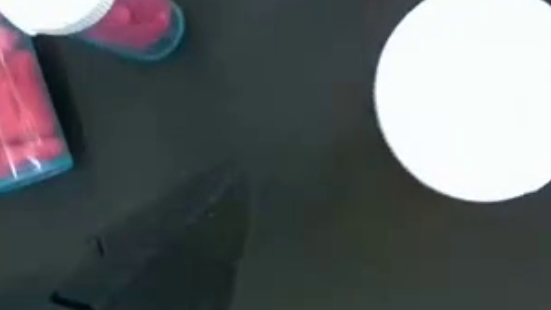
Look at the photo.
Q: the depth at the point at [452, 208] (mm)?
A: 179 mm
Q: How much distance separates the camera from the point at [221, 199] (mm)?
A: 95 mm
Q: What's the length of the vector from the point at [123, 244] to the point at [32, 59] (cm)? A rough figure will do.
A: 12 cm
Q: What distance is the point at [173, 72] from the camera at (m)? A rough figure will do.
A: 0.19 m
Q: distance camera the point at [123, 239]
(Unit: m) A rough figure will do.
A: 0.08 m
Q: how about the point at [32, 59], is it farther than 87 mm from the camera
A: yes
